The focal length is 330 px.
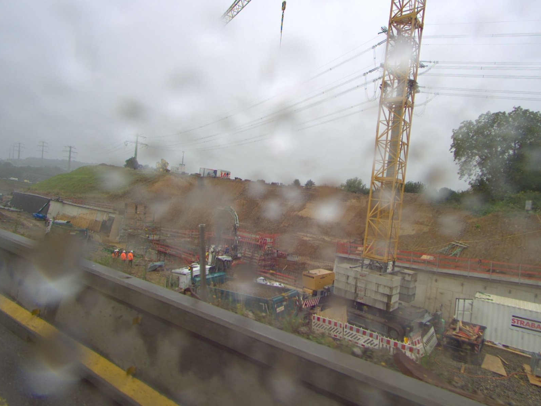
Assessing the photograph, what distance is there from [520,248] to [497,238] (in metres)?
2.32

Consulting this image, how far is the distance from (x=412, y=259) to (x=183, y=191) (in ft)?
103

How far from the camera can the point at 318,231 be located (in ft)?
199

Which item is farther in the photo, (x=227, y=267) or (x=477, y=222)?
(x=477, y=222)

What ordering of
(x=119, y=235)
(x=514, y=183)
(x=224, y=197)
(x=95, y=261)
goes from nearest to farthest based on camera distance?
1. (x=224, y=197)
2. (x=95, y=261)
3. (x=514, y=183)
4. (x=119, y=235)

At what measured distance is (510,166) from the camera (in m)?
50.0

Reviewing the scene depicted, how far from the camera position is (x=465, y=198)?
51.6 metres

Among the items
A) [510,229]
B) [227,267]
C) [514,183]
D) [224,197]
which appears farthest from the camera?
[514,183]

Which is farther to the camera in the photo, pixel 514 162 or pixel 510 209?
pixel 514 162

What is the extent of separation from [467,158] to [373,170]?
111ft

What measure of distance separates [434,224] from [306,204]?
2726cm

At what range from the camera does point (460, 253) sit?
3173 centimetres

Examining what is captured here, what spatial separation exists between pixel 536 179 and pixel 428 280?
2538 cm

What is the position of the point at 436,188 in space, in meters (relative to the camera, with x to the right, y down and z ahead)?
(28.53, -2.32, 55.83)

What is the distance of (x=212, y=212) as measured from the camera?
9.41ft

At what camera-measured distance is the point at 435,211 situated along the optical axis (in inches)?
1969

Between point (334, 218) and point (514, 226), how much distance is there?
1257 inches

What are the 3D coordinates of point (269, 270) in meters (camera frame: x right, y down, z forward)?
(-0.09, 7.65, 39.19)

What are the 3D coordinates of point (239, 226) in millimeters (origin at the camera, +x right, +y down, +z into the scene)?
(-269, 197, 2939)

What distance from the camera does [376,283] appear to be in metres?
19.9

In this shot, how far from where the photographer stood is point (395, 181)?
2075cm

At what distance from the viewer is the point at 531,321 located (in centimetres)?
1889
